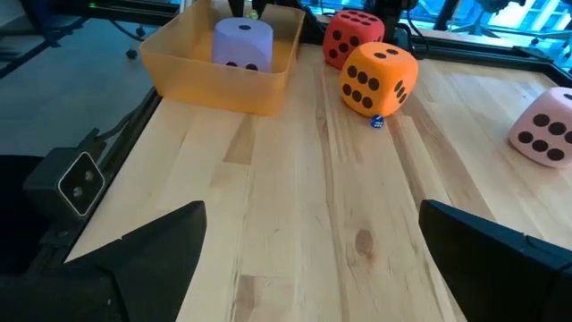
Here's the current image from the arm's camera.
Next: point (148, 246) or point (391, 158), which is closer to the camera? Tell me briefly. Point (148, 246) is the nearer one.
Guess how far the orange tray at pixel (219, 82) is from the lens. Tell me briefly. Close to 361 mm.
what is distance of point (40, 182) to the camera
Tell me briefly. 212 mm from the camera.
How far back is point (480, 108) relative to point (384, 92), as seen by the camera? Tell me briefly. Roughly 96 mm.
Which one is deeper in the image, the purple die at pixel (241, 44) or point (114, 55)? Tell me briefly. I'd go with point (114, 55).
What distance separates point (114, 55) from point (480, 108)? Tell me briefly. It's about 2349 mm.
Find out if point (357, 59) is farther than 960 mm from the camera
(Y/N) N.
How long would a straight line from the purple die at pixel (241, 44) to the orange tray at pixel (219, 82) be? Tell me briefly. They're about 57 mm apart.
